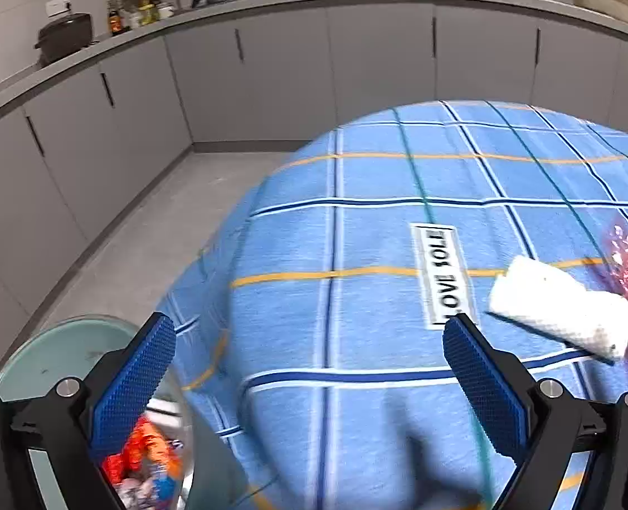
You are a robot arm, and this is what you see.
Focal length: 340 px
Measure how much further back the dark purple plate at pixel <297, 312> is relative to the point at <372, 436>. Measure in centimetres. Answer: not in frame
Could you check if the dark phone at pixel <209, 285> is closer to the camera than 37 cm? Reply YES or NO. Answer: dark phone not found
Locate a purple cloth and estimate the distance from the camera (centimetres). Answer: no purple cloth in view
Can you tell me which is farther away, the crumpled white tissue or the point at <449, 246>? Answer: the point at <449, 246>
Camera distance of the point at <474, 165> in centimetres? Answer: 32.2 cm
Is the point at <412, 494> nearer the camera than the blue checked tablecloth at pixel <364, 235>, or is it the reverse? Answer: the point at <412, 494>
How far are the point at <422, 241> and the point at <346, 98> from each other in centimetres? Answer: 128.7 cm
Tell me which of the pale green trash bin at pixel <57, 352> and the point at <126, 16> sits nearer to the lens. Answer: the pale green trash bin at pixel <57, 352>
